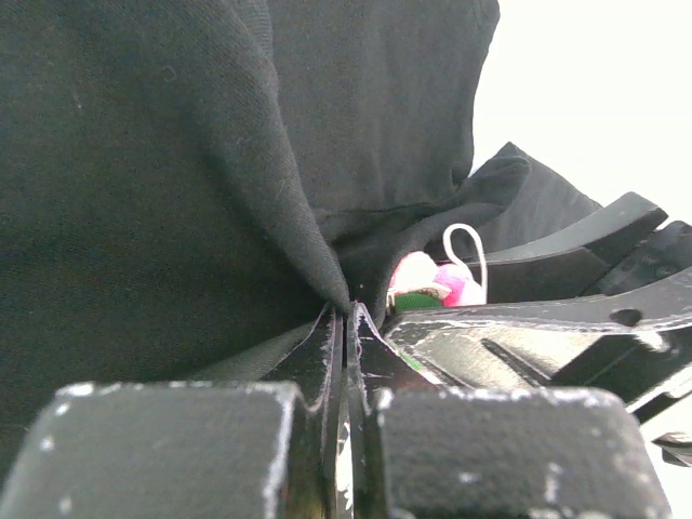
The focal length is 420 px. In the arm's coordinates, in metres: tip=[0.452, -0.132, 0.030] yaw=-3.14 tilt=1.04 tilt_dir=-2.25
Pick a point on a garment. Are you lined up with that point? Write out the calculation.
Garment: pixel (224, 167)
Going straight down, the gripper lands at: (344, 312)
Offset right in the picture ≈ -0.047 m
Offset up in the picture ≈ 0.048 m
Picture right, in the arm's axes = (cos(yaw), sin(yaw)) = (cos(-3.14), sin(-3.14)) = (-1.000, -0.002)
Picture up, in the arm's axes = (-sin(yaw), cos(yaw)) = (0.002, -1.000)
Move = offset right · picture right + offset up · picture up = -0.047 · (-1.000, -0.002) + 0.048 · (0.002, -1.000) = (0.047, -0.048) m
New position = tip + move = (0.452, -0.132) + (0.047, -0.048) = (0.499, -0.180) m
Distance to move = √(0.047² + (-0.048)²) = 0.067 m
Lined up (within 0.02 m)? 0.067 ≥ 0.02, so no
